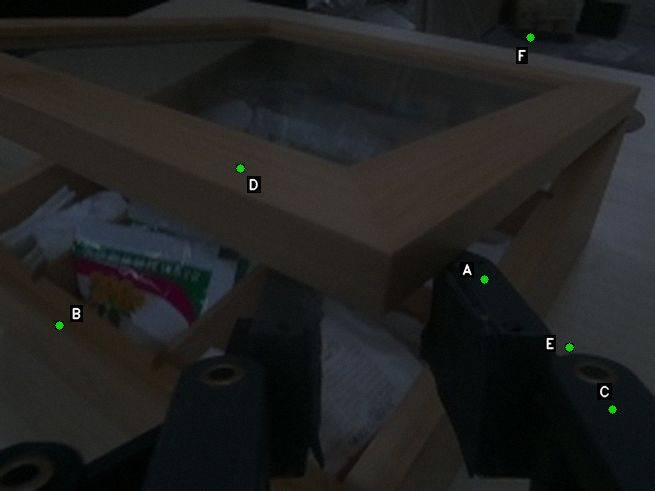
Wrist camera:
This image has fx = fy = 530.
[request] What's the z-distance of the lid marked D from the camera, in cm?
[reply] 9.1
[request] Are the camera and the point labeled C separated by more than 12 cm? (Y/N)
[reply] N
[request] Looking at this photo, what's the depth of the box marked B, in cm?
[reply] 17.4
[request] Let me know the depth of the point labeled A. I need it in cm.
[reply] 8.4
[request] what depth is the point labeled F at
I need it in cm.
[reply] 204.9
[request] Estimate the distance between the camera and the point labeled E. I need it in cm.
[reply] 24.1
